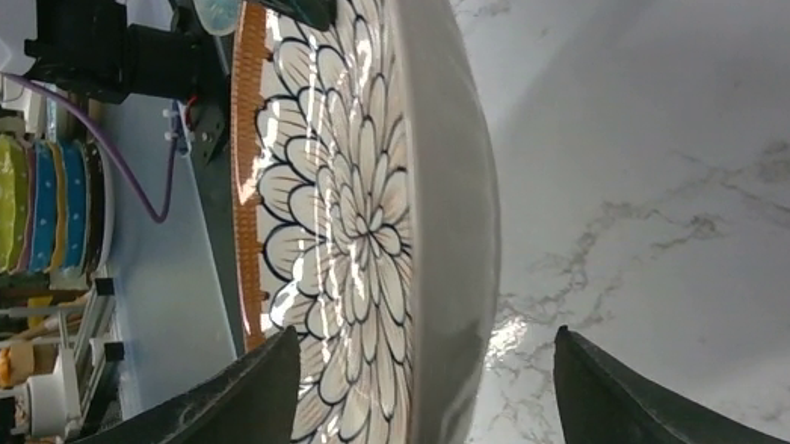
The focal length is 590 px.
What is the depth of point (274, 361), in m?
0.126
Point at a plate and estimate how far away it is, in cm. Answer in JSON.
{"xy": [8, 166], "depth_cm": 79.2}
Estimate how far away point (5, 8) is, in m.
0.439
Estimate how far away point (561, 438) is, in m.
0.255
